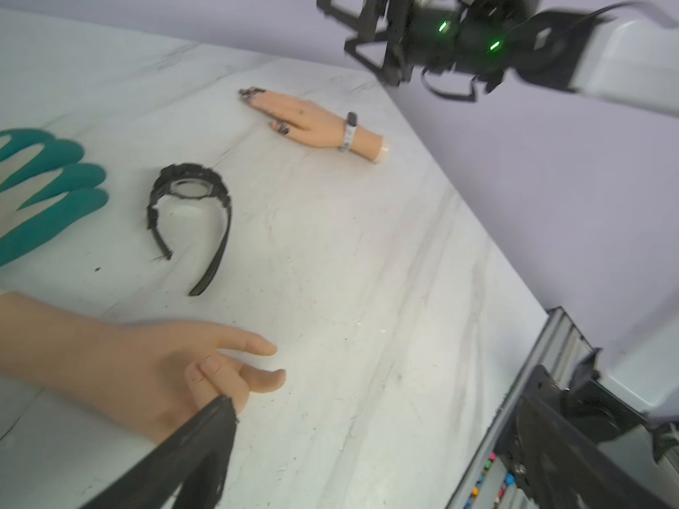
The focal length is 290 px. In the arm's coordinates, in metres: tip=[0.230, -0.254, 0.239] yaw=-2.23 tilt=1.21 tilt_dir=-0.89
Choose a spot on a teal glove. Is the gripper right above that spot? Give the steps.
Teal glove: at (61, 189)
Going straight down, the gripper lands at: (247, 465)
Error right in the image ≈ -0.212 m
Error up in the image ≈ 0.179 m
Image right, in the arm's axes = (cos(yaw), sin(yaw)) = (cos(-2.23), sin(-2.23)) = (-0.612, -0.790)
Image up, in the arm's axes = (-sin(yaw), cos(yaw)) = (0.790, -0.612)
Move = error right · image right + error up · image up = -0.212 · (-0.612, -0.790) + 0.179 · (0.790, -0.612) = (0.271, 0.058) m
New position = tip + move = (0.230, -0.254) + (0.271, 0.058) = (0.501, -0.196) m
Distance to move = √(0.271² + 0.058²) = 0.277 m
Lined up (within 0.02 m)? 0.277 ≥ 0.02, so no
